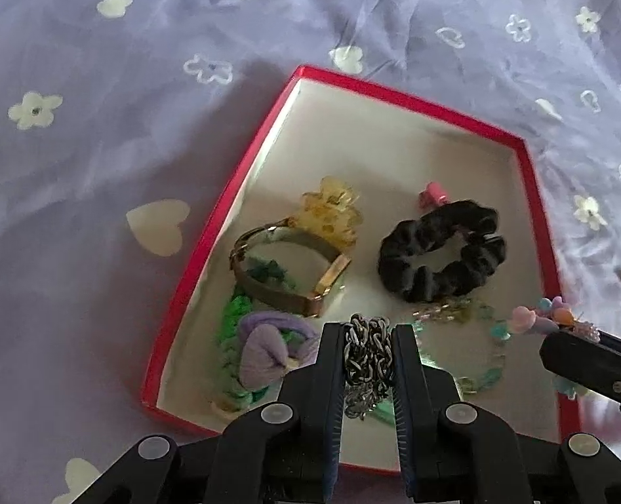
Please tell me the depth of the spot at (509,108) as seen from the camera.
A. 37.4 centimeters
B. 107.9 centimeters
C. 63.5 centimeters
A
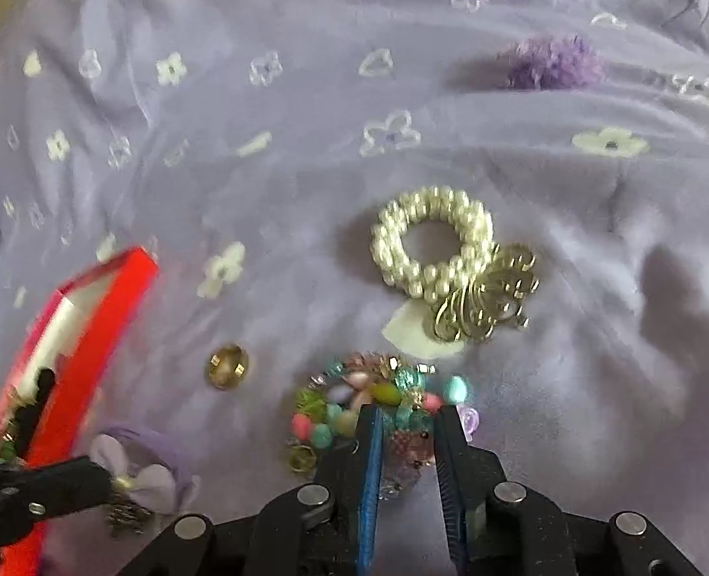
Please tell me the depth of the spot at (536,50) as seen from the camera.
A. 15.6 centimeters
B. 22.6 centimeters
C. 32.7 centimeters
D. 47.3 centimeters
B
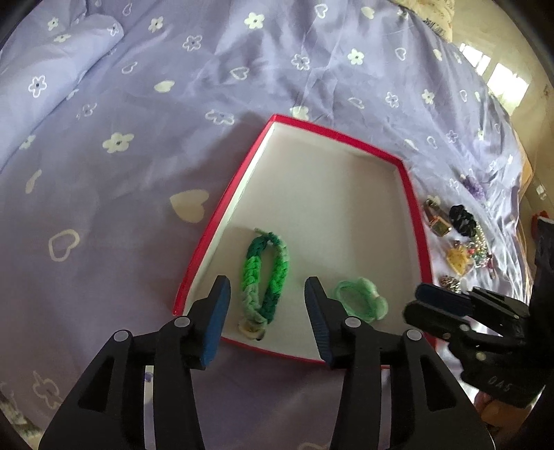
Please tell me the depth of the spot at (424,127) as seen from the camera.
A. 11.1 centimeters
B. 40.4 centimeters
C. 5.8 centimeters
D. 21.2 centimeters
B
